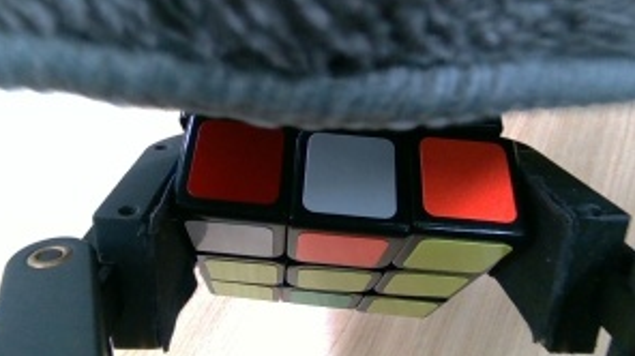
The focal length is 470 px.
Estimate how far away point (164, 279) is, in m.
0.08
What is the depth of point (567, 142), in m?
0.19
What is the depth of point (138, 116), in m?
0.27
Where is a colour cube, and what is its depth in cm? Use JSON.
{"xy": [342, 219], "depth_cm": 7.9}
